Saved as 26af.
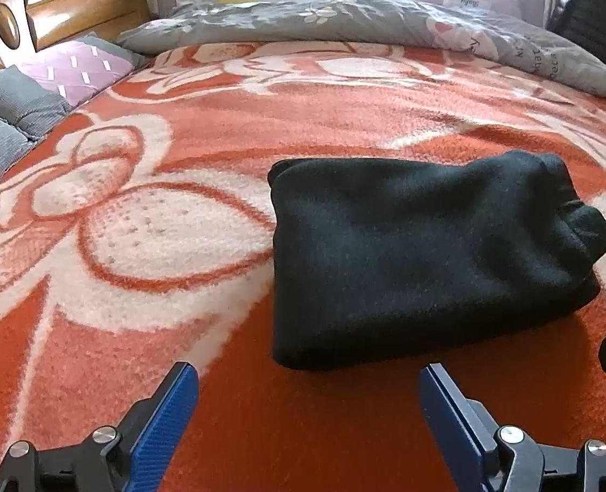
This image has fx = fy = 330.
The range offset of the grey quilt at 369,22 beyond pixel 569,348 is 60.9 cm.
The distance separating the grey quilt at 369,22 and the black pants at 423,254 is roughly 89.4 cm.
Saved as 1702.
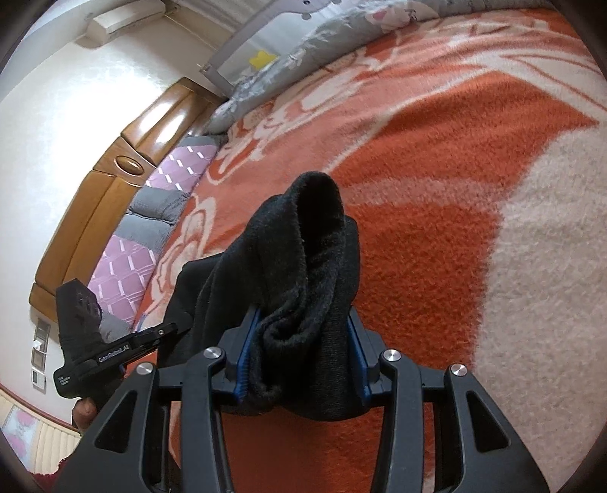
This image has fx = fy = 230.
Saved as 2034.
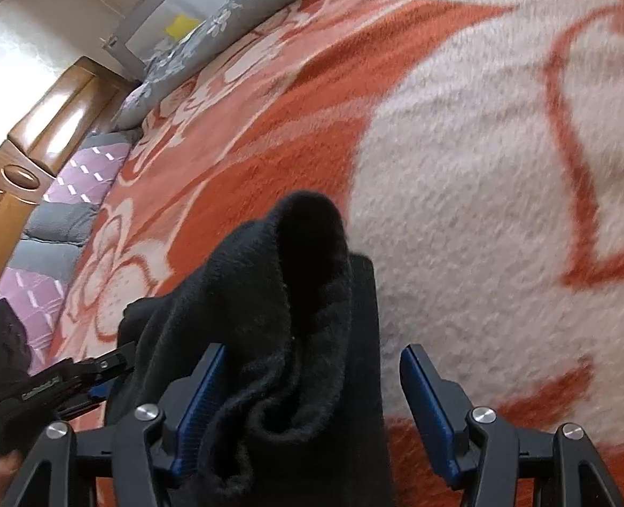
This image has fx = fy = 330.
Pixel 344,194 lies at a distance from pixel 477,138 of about 9.8 cm.
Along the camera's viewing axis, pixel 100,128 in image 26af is 55.5 cm out.
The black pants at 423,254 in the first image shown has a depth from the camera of 17.7 cm.
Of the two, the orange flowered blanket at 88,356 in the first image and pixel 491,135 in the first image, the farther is pixel 491,135 in the first image.
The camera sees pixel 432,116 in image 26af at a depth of 44.1 cm.
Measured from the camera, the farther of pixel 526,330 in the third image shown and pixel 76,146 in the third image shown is pixel 76,146 in the third image shown.
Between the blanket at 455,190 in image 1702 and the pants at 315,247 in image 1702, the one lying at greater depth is the blanket.
